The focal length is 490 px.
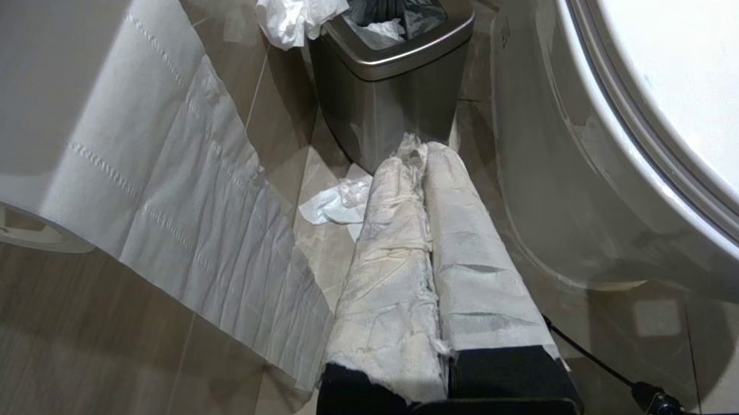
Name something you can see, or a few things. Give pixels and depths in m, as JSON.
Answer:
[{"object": "toilet bowl", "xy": [565, 198], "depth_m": 0.594}]

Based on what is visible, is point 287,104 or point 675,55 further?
point 287,104

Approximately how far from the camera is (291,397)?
0.691 metres

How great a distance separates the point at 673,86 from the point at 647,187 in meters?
0.074

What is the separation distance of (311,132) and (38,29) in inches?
28.45

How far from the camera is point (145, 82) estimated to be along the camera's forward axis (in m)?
0.181

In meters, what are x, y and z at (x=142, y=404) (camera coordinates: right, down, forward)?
(-0.178, 0.154, 0.382)

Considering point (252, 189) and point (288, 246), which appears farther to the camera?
point (288, 246)

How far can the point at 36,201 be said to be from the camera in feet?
0.471

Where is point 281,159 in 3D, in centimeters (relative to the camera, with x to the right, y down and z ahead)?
(-12.9, -7.0, 70.8)

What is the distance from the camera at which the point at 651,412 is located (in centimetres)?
51.3

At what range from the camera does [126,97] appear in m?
0.172

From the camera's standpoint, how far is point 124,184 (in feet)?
0.578

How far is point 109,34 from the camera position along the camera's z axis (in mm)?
166

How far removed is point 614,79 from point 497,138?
484 mm

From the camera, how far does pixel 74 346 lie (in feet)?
0.972

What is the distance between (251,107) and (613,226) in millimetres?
411

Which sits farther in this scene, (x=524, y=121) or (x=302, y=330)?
(x=524, y=121)
